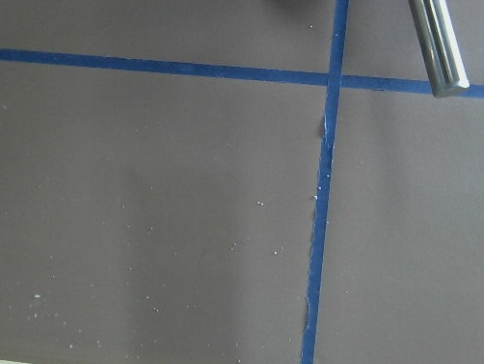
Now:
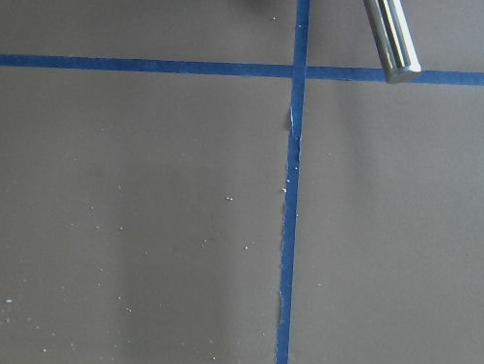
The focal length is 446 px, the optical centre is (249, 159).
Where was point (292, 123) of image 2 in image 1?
[326, 131]
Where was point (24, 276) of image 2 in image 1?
[53, 272]
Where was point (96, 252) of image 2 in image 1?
[126, 251]
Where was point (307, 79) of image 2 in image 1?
[341, 88]
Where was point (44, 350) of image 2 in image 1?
[71, 346]
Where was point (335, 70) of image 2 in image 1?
[370, 80]
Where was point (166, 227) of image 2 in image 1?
[196, 229]
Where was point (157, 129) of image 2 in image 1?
[191, 132]
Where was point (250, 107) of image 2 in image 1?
[284, 114]
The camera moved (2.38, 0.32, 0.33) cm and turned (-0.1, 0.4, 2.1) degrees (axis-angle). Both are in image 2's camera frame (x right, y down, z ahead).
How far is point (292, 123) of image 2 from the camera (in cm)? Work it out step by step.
Same point in image 1: (326, 131)
Lens distortion: small
Without the rotation = (326, 131) rotated by (0.1, -0.4, -2.1) degrees = (322, 128)
Shift in x = 322 - 292 = 30 px
Pixels from centre = 322 - 249 = 73 px
Depth = (focal length * move right - pixels from centre * move ahead) / shift = (446 * 2.38 - 73 * 0.33) / 30 = (1061.48 - 24.09) / 30 = 1037.39 / 30 = 34.6 cm
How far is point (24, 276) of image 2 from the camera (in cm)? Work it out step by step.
Same point in image 1: (53, 272)
Lens distortion: small
Without the rotation = (53, 272) rotated by (0.1, -0.4, -2.1) degrees = (54, 279)
Shift in x = 54 - 24 = 30 px
Pixels from centre = 54 - 249 = -195 px
Depth = (focal length * move right - pixels from centre * move ahead) / shift = (446 * 2.38 - (-195) * 0.33) / 30 = (1061.48 - (-64.35)) / 30 = 1125.83 / 30 = 37.5 cm
